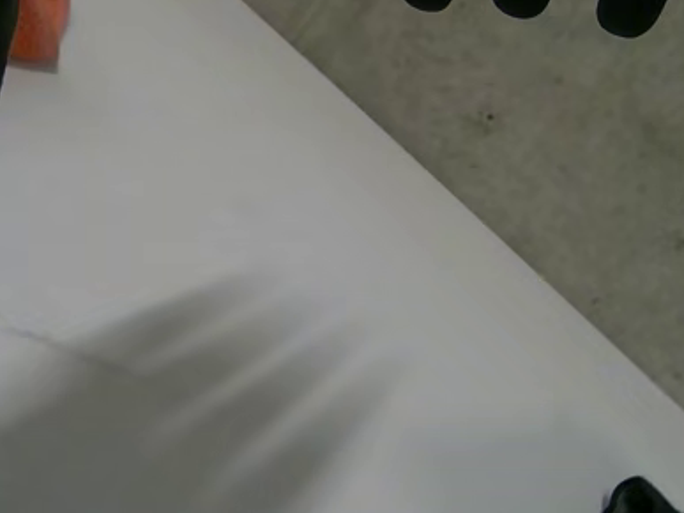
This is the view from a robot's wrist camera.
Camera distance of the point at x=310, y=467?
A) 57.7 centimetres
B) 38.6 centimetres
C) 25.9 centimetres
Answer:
C)
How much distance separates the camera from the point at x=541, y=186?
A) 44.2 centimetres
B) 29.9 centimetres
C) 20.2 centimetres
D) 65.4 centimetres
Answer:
D)
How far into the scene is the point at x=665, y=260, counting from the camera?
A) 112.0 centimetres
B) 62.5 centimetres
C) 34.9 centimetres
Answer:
B)
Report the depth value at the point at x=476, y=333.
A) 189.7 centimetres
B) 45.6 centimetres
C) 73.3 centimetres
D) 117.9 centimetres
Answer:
B)
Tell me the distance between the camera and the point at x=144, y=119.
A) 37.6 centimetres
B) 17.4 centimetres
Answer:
A)
